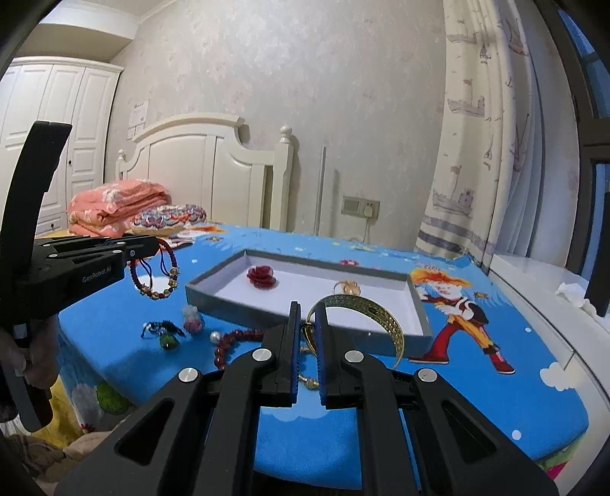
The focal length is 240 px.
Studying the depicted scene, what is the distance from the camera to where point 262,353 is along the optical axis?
0.075m

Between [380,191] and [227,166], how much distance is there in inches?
31.04

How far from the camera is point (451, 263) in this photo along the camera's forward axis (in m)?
0.560

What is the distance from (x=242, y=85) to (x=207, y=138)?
14.49 inches

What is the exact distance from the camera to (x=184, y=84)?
113.0cm

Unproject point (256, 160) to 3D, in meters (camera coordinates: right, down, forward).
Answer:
(-0.250, -0.457, 1.089)

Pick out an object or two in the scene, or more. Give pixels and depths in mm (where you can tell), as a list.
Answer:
- pink charm [193,321]: 230 mm
- dark red bead bracelet [227,339]
- gold ring [347,287]
- windowsill [553,305]
- gold bangle [366,309]

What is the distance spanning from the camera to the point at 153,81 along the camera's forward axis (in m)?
1.180

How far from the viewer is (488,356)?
0.206 m

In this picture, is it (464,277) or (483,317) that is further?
(464,277)

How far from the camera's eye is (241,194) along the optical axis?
116.7 centimetres

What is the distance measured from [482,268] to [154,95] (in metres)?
2.158

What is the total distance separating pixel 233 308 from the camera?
25.1 centimetres

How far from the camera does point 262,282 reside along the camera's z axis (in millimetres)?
344

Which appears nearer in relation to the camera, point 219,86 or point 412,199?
point 412,199

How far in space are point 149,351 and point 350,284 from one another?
0.269 metres

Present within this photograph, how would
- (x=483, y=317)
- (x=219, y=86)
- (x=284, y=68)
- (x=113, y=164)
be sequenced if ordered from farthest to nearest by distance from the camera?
1. (x=113, y=164)
2. (x=219, y=86)
3. (x=284, y=68)
4. (x=483, y=317)

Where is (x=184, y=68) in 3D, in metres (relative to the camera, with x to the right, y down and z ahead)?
(-0.858, -1.283, 1.101)
